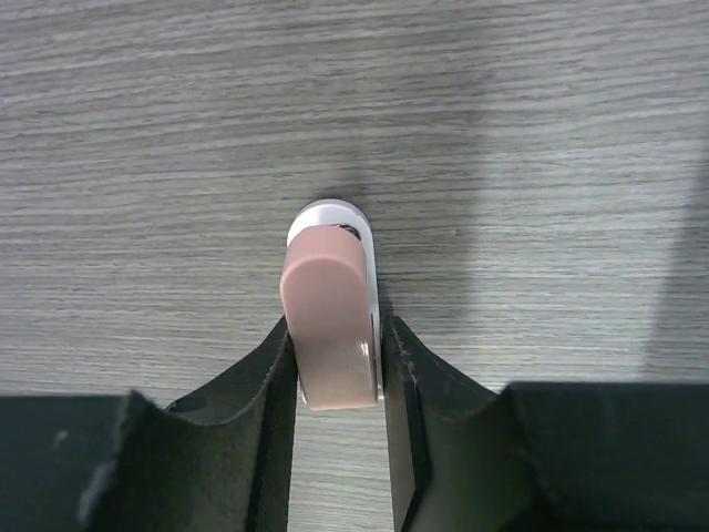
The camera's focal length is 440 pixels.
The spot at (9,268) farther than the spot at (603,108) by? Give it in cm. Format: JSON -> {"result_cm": 5.8}
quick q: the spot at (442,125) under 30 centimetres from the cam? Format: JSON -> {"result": true}
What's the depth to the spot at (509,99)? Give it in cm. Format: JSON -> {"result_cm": 12.1}
